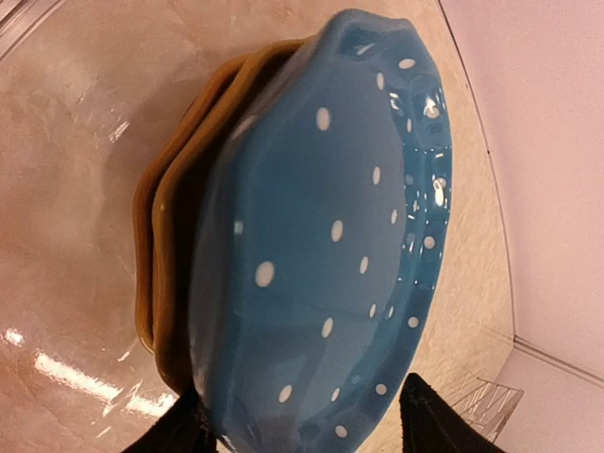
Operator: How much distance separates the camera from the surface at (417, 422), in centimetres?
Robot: 7.8 cm.
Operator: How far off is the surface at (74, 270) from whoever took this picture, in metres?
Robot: 0.131 m.
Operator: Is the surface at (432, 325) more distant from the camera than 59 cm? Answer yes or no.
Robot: No.
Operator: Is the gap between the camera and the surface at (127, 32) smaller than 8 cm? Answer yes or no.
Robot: No.
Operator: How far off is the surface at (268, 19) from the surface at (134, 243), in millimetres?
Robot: 136 mm.
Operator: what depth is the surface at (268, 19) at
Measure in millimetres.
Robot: 156 mm.
